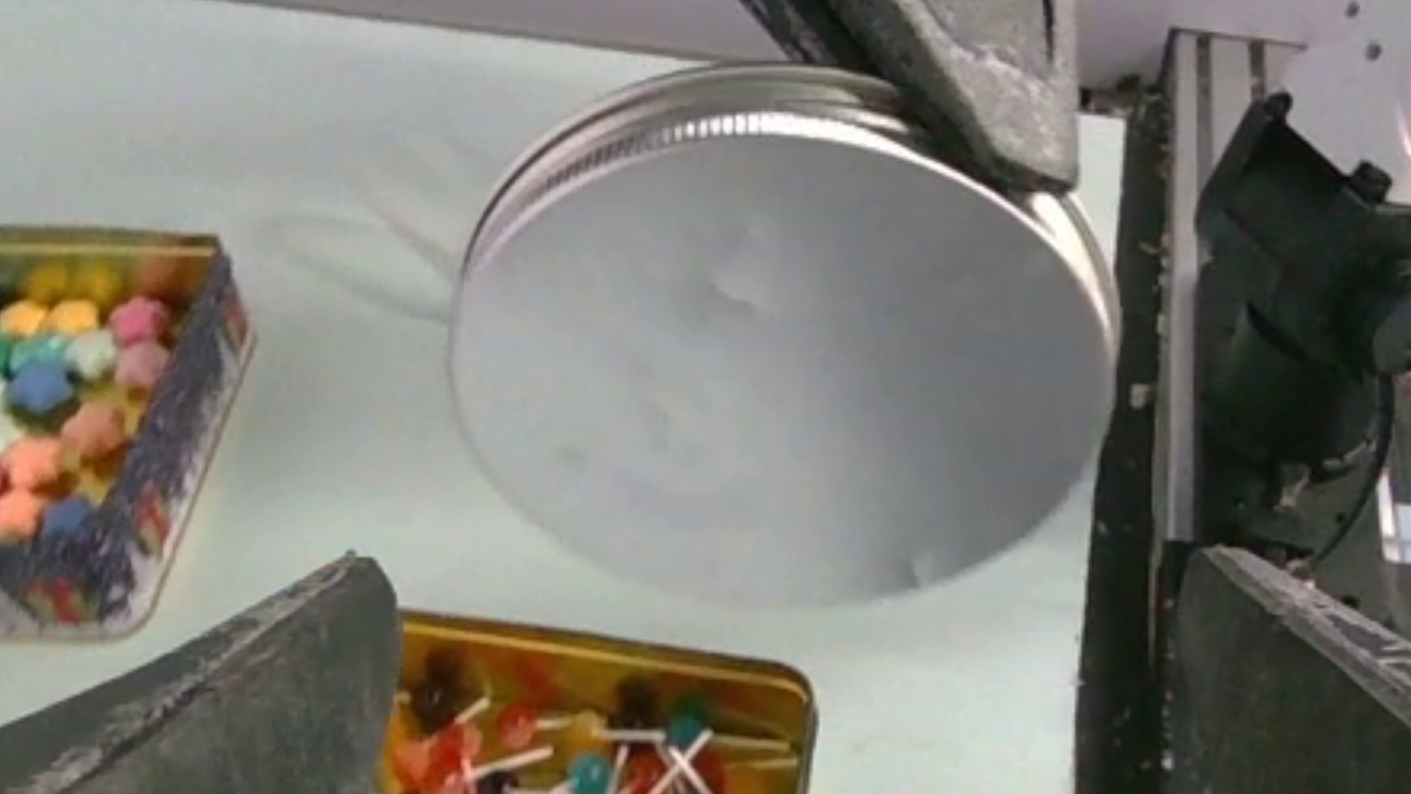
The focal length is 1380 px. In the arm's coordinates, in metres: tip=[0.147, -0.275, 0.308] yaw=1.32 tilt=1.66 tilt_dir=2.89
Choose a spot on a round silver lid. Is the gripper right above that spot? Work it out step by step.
Round silver lid: pixel (782, 337)
Where the gripper would land: below the image
Gap right in the image ≈ 0.001 m
Gap up in the image ≈ 0.026 m
Image right, in the arm's axes = (cos(yaw), sin(yaw)) = (cos(1.32), sin(1.32)) = (0.248, 0.969)
Image up, in the arm's axes = (-sin(yaw), cos(yaw)) = (-0.969, 0.248)
Move = gap right × image right + gap up × image up = 0.001 × (0.248, 0.969) + 0.026 × (-0.969, 0.248) = (-0.025, 0.007) m
Goal = tip + move = (0.147, -0.275) + (-0.025, 0.007) = (0.122, -0.268) m
Distance to move = √((-0.025)² + 0.007²) = 0.026 m
Lined up (within 0.02 m)? 0.026 ≥ 0.02, so no
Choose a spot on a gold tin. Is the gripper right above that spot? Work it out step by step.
Gold tin: pixel (65, 584)
Where the gripper would land: below the image
Gap right in the image ≈ -0.253 m
Gap up in the image ≈ 0.203 m
Image right, in the arm's axes = (cos(yaw), sin(yaw)) = (cos(1.32), sin(1.32)) = (0.248, 0.969)
Image up, in the arm's axes = (-sin(yaw), cos(yaw)) = (-0.969, 0.248)
Move = gap right × image right + gap up × image up = -0.253 × (0.248, 0.969) + 0.203 × (-0.969, 0.248) = (-0.259, -0.195) m
Goal = tip + move = (0.147, -0.275) + (-0.259, -0.195) = (-0.112, -0.470) m
Distance to move = √((-0.259)² + (-0.195)²) = 0.324 m
Lined up (within 0.02 m)? 0.324 ≥ 0.02, so no
